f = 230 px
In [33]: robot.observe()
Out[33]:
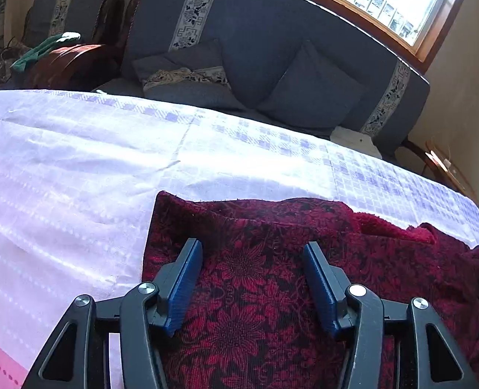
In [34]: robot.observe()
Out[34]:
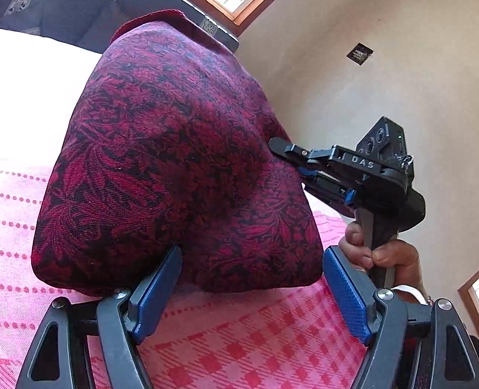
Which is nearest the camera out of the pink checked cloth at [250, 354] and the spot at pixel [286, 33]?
Pretty sure it's the pink checked cloth at [250, 354].
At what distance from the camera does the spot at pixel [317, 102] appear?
The depth is 63.6in.
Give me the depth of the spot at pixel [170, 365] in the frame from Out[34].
It's roughly 4.0in from the lens.
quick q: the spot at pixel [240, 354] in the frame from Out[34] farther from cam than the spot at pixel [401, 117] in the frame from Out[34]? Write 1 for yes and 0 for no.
0
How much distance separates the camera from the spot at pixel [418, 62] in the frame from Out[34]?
Depth: 43.9in.
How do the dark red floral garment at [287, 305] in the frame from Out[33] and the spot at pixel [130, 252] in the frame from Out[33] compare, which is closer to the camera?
Pretty sure it's the dark red floral garment at [287, 305] in the frame from Out[33].
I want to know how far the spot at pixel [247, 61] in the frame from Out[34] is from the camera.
That's 59.6in.
